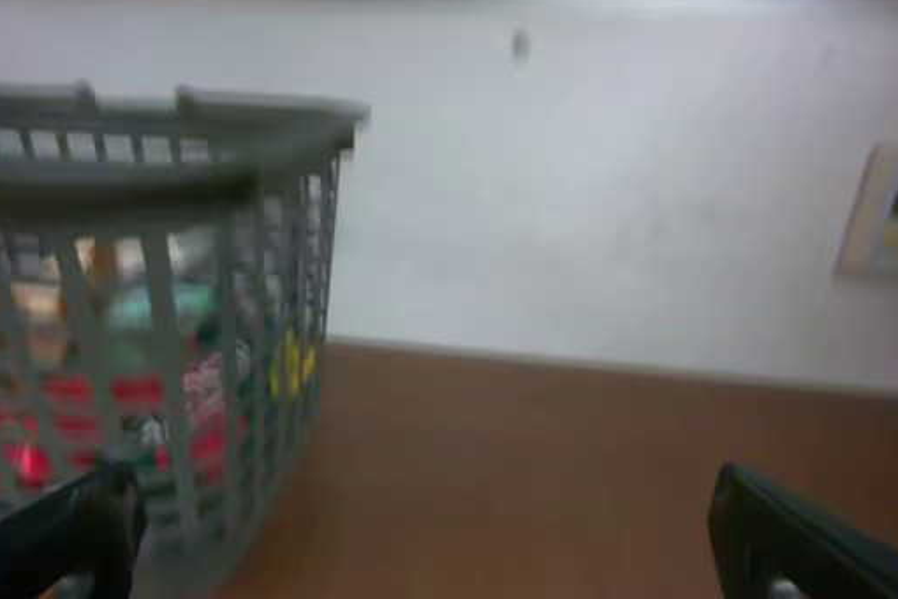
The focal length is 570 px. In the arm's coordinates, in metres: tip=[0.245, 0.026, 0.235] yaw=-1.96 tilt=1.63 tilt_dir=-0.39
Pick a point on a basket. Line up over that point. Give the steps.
Basket: pixel (224, 161)
Where the gripper would land: below the picture
Gap right in the picture ≈ -0.090 m
Gap up in the picture ≈ 0.171 m
Picture right, in the arm's axes = (cos(yaw), sin(yaw)) = (cos(-1.96), sin(-1.96)) = (-0.379, -0.925)
Picture up, in the arm's axes = (-sin(yaw), cos(yaw)) = (0.925, -0.379)
Move = gap right * picture right + gap up * picture up = -0.090 * (-0.379, -0.925) + 0.171 * (0.925, -0.379) = (0.192, 0.018) m
Target = tip + move = (0.245, 0.026) + (0.192, 0.018) = (0.437, 0.044) m
Distance to move = sqrt(0.192^2 + 0.018^2) = 0.193 m
Lined up before the move (within 0.02 m)? 0.193 >= 0.02, so no
